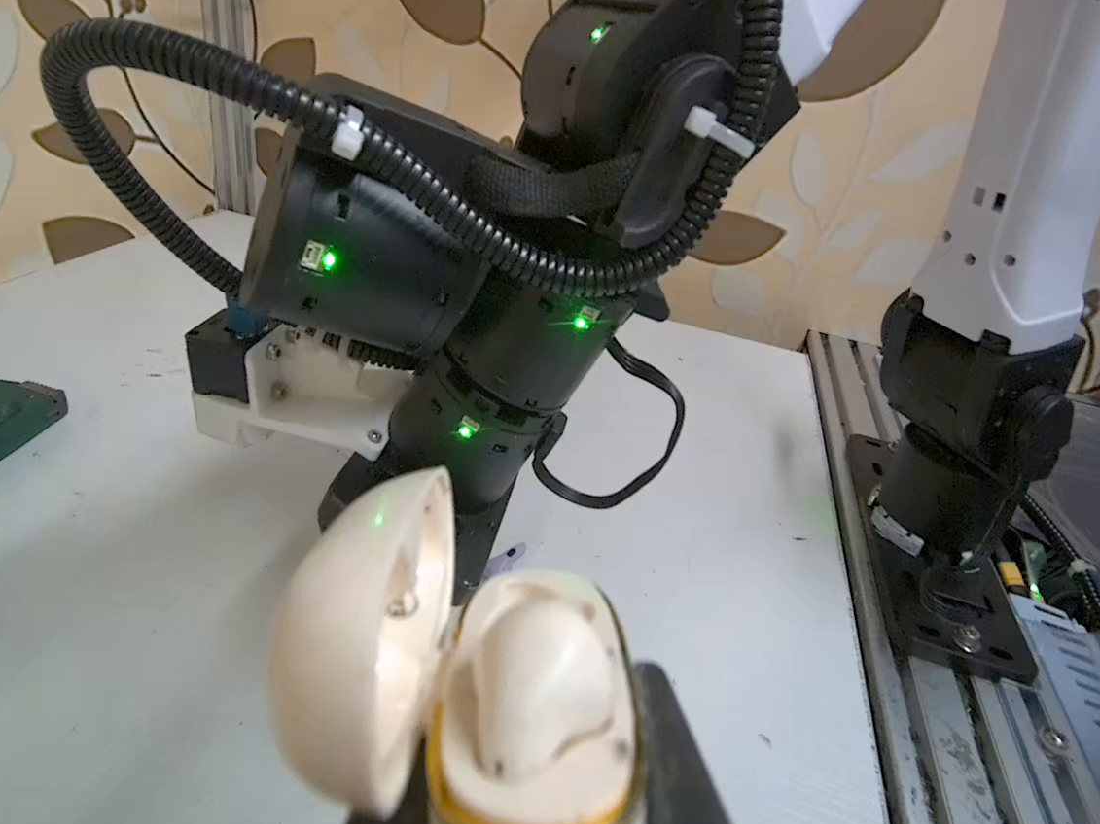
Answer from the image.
To reach the lid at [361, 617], which way would the white earbud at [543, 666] need to slide across the image, right or left?
(A) right
(B) left

B

Is the white earbud small enough across to fit between gripper fingers set to 3.3 centimeters?
(A) No
(B) Yes

B

